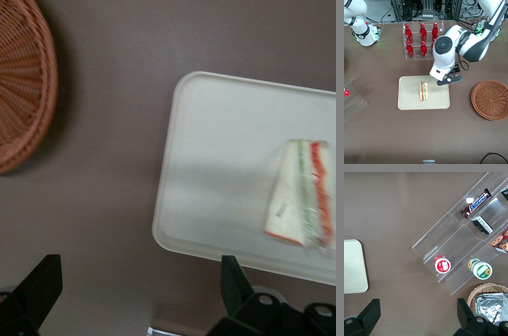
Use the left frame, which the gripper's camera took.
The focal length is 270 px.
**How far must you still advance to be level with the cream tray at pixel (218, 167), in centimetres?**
23.0 centimetres

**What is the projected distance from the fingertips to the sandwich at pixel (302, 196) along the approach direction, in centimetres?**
21.4 centimetres

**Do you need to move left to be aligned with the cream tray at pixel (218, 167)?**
no

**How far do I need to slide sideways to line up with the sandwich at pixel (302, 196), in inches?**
right: 8.2 inches

